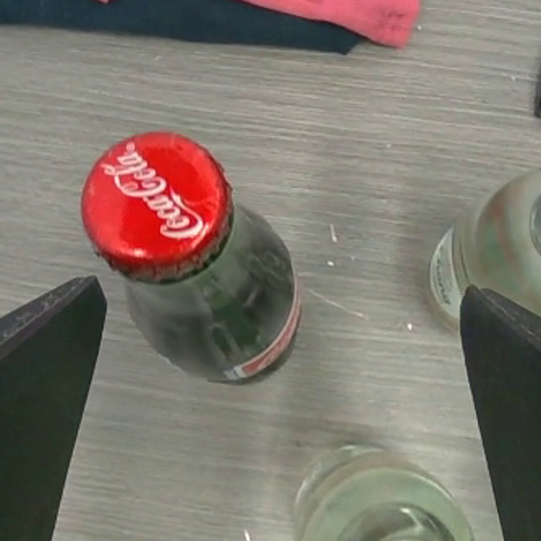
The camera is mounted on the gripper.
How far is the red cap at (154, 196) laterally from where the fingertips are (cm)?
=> 2.2 centimetres left
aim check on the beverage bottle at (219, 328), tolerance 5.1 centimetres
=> yes
